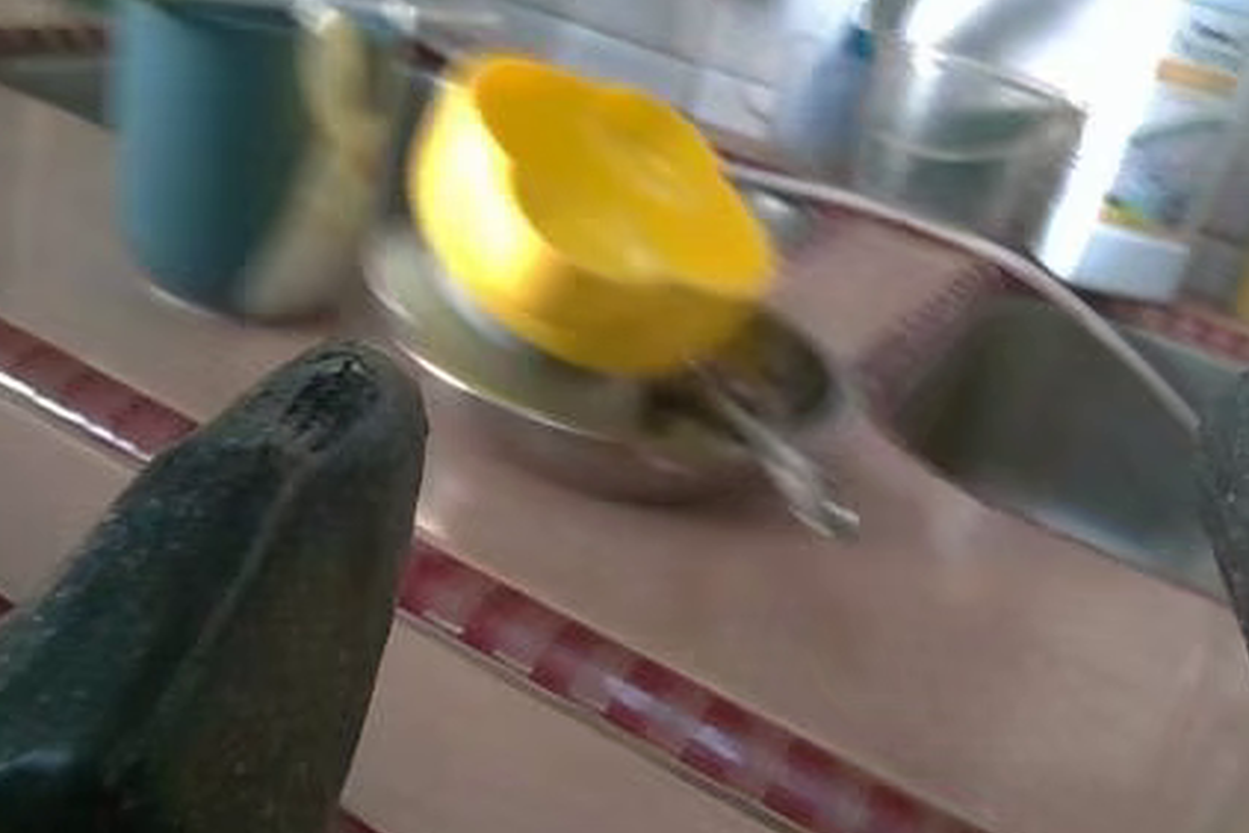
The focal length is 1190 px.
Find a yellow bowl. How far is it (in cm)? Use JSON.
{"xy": [577, 205], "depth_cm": 36.8}
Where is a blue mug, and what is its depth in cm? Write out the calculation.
Location: (255, 110)
Edges: (251, 317), (257, 7)
Apparent size = √((257 - 251)² + (317 - 7)²) = 310 px
True size ≈ 9.2 cm
Distance from the camera = focal length · true size / apparent size = 1190 · 9.2 / 310 = 35.3 cm
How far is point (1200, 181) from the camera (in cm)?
62.5
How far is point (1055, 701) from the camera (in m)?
0.280
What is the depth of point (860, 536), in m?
0.330
